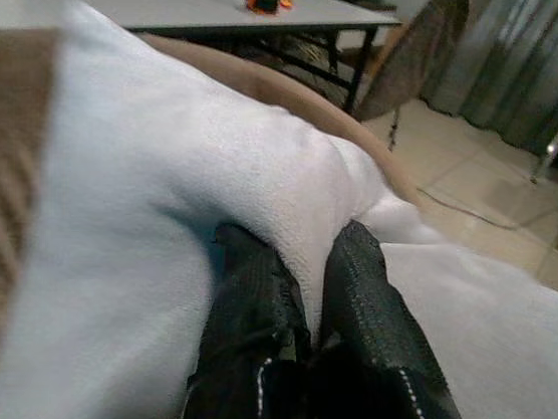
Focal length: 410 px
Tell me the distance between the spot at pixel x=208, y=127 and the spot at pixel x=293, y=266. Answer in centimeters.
Best guess: 4.7 cm.
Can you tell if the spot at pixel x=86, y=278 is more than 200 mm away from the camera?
no
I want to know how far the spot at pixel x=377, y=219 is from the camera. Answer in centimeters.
That's 11.5 cm.
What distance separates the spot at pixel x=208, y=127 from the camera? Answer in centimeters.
Maybe 10.1 cm.
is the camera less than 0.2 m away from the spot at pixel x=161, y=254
yes
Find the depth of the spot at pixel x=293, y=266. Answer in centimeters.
Somewhere near 7.1 cm.
